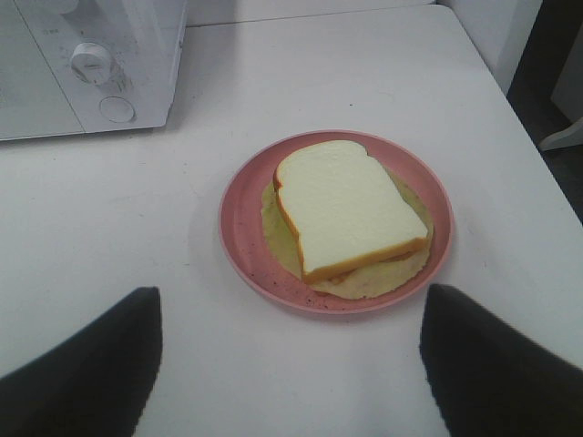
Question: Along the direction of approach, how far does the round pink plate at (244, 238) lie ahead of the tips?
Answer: About 28 centimeters.

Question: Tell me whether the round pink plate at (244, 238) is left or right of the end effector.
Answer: Confirmed: left.

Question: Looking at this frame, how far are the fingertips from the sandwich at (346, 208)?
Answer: The gap is 27 centimeters.

